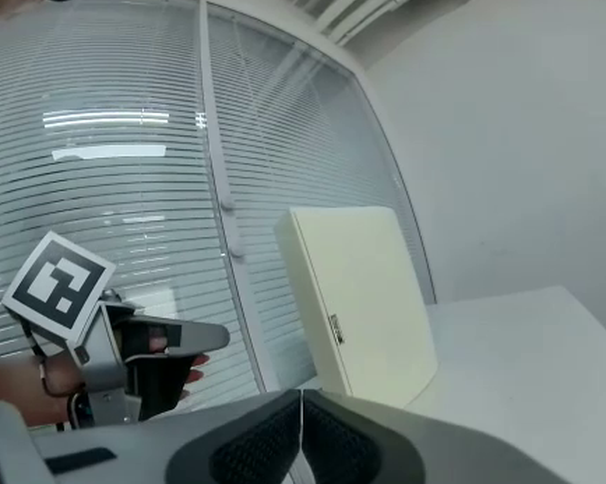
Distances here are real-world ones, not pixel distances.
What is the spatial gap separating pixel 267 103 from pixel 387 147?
2.953 feet

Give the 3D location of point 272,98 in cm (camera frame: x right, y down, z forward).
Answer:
(-10.9, -54.8, 74.0)

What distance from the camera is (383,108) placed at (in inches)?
52.21

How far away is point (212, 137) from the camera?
490mm

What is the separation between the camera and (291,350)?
0.47 meters

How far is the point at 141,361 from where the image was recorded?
0.12 m

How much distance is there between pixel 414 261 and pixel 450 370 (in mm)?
822

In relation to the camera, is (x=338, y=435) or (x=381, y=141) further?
(x=381, y=141)

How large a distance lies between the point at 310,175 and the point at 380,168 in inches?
22.89

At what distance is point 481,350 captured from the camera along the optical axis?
329 millimetres

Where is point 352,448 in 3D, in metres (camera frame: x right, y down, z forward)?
(0.019, 0.074, 0.053)

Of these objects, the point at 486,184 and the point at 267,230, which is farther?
the point at 486,184

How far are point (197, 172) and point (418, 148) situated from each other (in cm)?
127.5

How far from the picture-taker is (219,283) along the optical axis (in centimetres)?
42.3

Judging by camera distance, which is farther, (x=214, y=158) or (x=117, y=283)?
(x=214, y=158)

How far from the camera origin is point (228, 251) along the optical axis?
1.401 ft

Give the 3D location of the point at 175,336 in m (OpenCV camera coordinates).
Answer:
(-0.101, 0.071, 0.138)

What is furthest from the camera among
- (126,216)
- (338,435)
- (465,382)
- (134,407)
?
(126,216)

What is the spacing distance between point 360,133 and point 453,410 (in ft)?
4.05

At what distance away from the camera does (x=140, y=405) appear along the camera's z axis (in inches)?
4.30

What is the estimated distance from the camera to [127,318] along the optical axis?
0.391 feet

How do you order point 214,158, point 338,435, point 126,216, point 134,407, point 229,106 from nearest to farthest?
point 338,435 < point 134,407 < point 126,216 < point 214,158 < point 229,106

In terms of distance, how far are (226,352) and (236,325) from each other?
6.0 cm
